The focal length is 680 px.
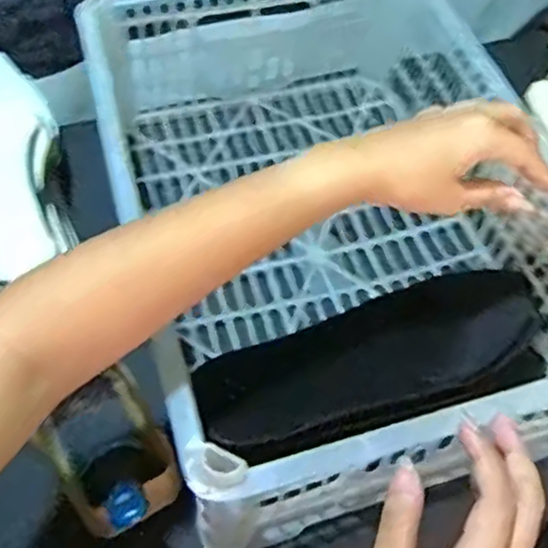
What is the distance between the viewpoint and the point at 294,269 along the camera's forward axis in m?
0.596

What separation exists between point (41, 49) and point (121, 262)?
53.4 cm

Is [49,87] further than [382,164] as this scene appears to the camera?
Yes

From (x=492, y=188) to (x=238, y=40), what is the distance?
33.4 cm

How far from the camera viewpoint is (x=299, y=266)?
596 millimetres

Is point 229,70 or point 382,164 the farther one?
point 229,70

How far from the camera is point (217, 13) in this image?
2.028ft

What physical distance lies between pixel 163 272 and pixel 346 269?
11.44 inches

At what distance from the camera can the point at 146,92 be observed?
65.0 centimetres

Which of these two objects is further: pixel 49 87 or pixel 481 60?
pixel 49 87

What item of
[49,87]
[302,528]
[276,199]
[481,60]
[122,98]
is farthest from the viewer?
[49,87]

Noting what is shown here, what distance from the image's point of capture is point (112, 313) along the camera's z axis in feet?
1.066

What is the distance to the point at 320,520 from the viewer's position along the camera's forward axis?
484 millimetres

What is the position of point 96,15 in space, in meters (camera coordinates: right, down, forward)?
(-0.154, -0.223, 0.578)

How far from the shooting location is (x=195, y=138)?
0.676 meters

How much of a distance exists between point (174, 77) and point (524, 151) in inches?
14.37

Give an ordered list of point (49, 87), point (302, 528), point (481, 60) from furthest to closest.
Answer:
point (49, 87) > point (481, 60) > point (302, 528)

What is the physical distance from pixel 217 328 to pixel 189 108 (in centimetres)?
25.8

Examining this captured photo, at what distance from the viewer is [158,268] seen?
0.331 metres

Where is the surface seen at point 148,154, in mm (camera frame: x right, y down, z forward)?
(-123, -117, 659)

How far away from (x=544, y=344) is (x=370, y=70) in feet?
1.121

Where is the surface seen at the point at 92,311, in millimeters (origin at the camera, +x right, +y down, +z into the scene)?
(-85, 17, 318)

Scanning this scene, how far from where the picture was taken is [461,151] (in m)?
0.372
